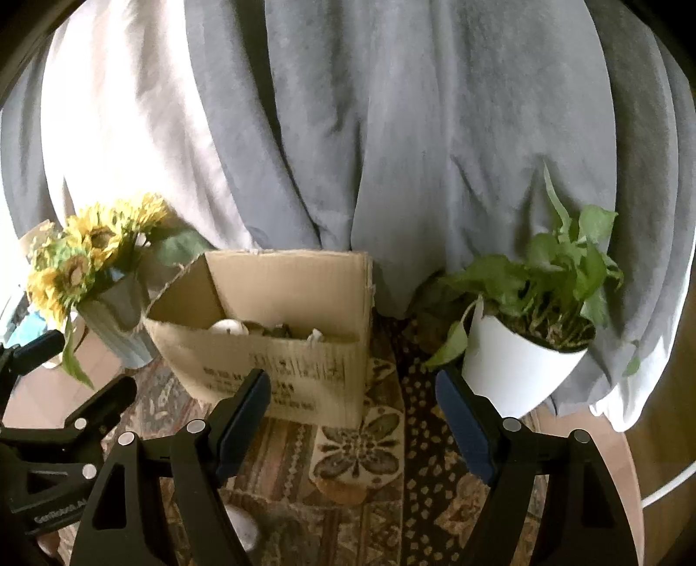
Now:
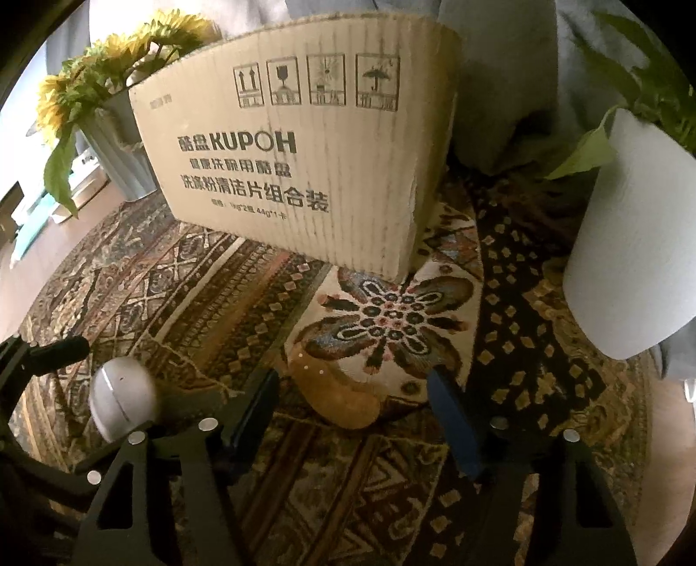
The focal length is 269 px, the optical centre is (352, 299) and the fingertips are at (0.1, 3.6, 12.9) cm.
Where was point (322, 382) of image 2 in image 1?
[334, 488]
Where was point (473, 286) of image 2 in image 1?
[399, 417]
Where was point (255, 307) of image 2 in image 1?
[284, 459]
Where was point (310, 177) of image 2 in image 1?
[302, 398]
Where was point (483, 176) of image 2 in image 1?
[398, 323]
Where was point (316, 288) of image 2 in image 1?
[313, 441]
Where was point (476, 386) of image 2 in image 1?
[410, 470]
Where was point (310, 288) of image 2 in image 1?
[310, 442]
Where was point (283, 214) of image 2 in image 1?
[286, 409]
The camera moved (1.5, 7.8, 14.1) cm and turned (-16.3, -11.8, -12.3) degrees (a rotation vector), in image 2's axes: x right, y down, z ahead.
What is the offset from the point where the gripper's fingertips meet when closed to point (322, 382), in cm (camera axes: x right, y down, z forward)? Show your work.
In image 1: (334, 488)
Lens distortion: too large to triangulate
Estimated depth ≈ 13.0 cm
Right of the camera ≈ -1.5 cm
Down from the camera ≈ 4.2 cm
From the fingertips = (right, down, depth) − fingertips = (-1.5, 4.2, 13.0) − (0.1, 3.6, 12.9) = (-1.6, 0.6, 0.1) cm
Between the fingers? yes
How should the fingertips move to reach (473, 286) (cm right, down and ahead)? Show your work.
In image 1: (399, 417)
Lens distortion: too large to triangulate
Estimated depth ≈ 16.8 cm
Right of the camera ≈ 8.1 cm
Down from the camera ≈ -0.8 cm
From the fingertips = (right, down, depth) − fingertips = (8.1, -0.8, 16.8) − (0.1, 3.6, 12.9) = (8.0, -4.4, 3.9) cm
Between the fingers? no
